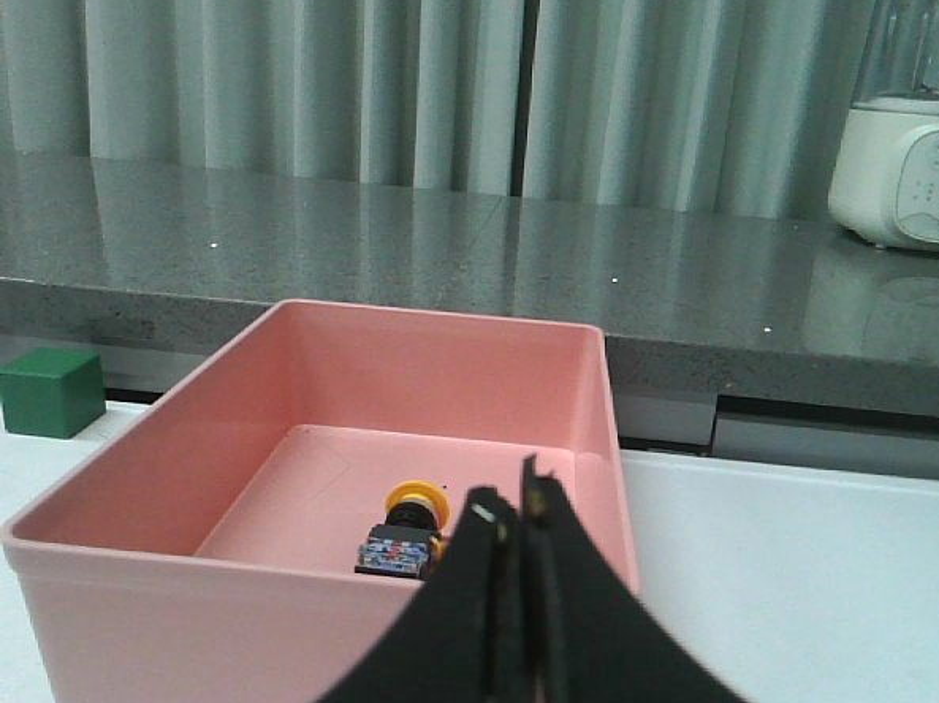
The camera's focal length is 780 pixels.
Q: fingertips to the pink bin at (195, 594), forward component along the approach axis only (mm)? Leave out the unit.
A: 138
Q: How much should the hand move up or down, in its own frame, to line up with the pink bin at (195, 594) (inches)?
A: 4.8 down
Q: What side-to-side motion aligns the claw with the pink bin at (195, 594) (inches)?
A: 4.6 left
